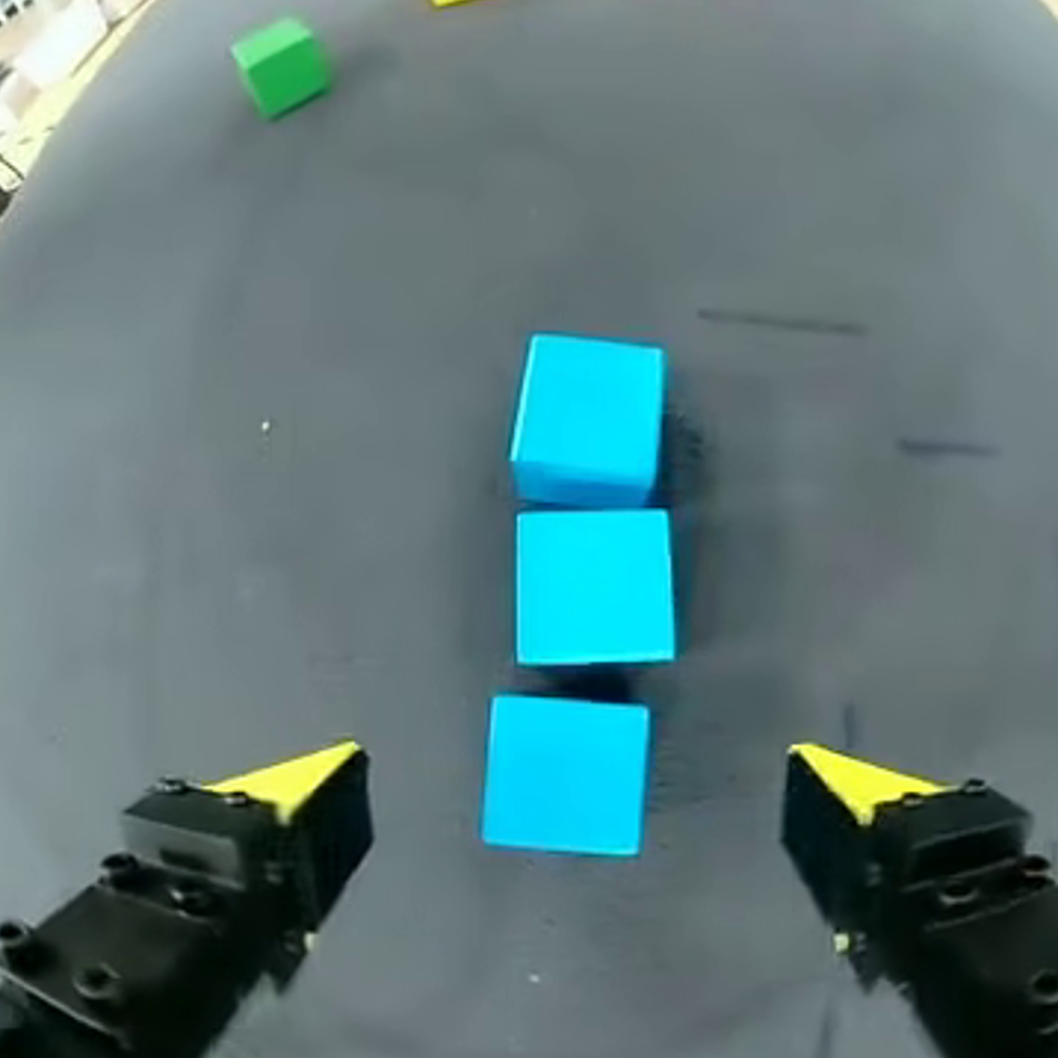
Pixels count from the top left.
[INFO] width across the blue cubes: 3.0 centimeters
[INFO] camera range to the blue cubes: 11.9 centimeters
